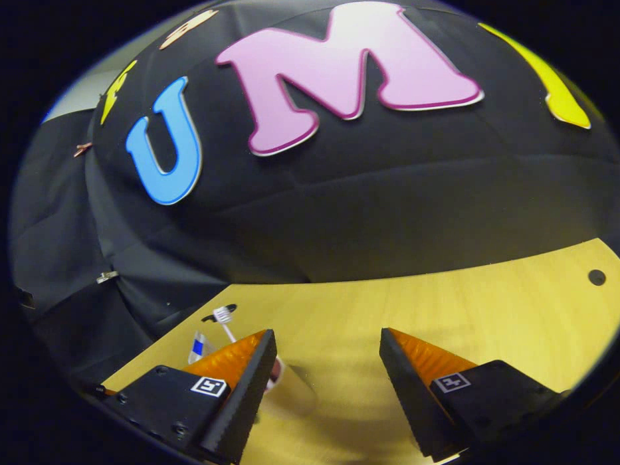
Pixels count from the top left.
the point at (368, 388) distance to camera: 7.2 in
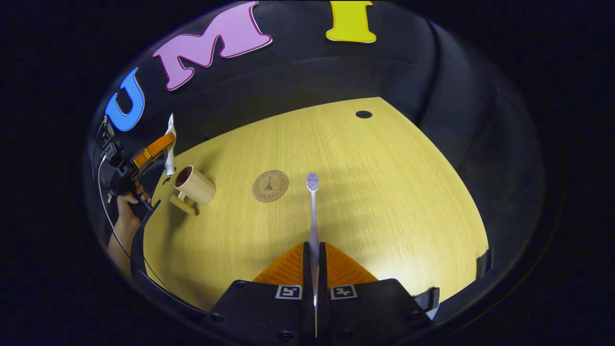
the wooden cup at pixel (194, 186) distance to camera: 12.0 in
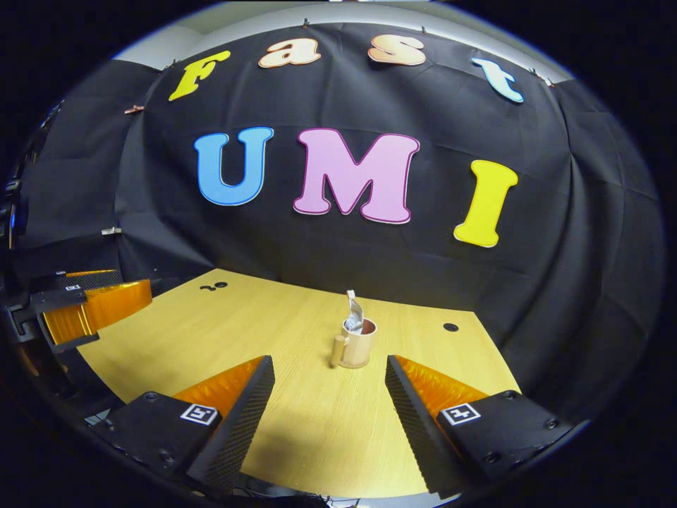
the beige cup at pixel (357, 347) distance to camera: 16.7 in
